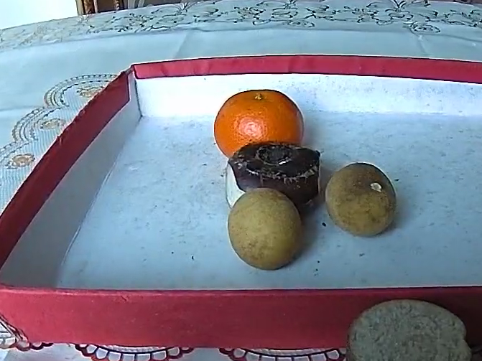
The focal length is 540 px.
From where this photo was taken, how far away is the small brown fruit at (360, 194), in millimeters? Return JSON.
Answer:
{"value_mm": 204}
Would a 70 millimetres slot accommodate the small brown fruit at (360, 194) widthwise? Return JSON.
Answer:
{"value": true}
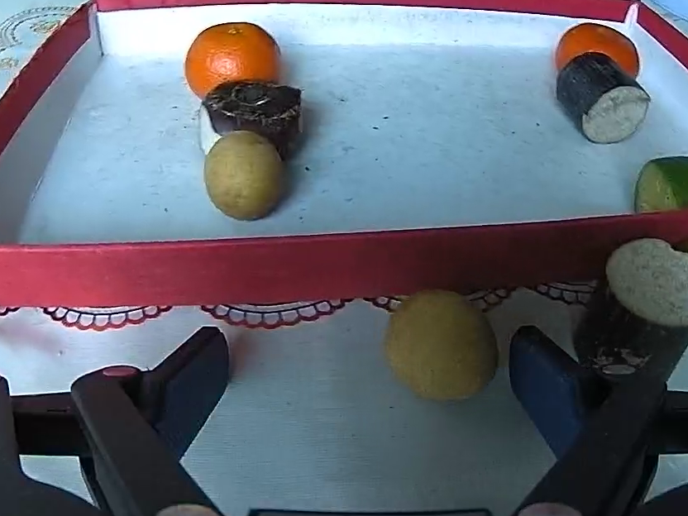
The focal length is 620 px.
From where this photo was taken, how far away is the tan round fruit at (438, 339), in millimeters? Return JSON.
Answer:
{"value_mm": 149}
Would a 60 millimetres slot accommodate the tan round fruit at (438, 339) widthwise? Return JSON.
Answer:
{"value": true}
